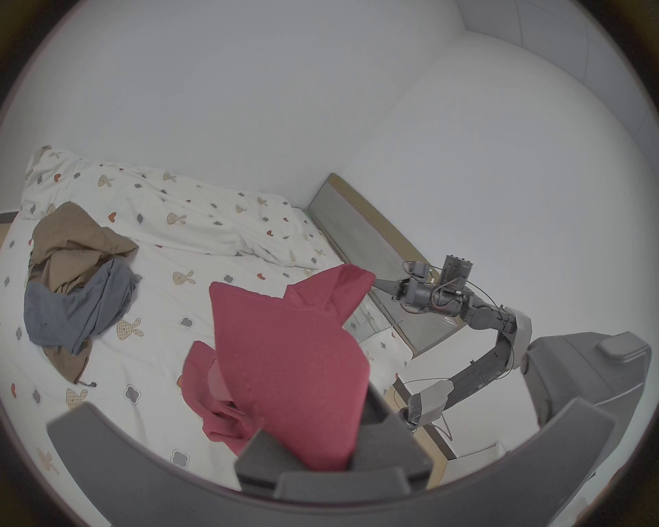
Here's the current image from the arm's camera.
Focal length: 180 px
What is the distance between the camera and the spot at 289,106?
32.9 inches
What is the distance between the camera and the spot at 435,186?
41.0 inches
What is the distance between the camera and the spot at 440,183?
40.2 inches
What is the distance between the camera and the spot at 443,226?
40.3 inches
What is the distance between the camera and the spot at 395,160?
47.8 inches
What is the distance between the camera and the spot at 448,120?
36.1 inches
